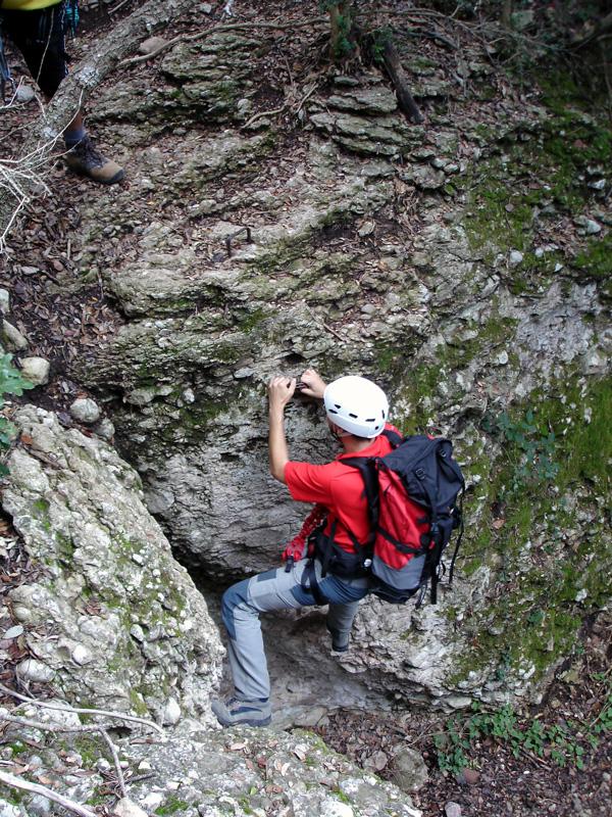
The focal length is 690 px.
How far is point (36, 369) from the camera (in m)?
4.453
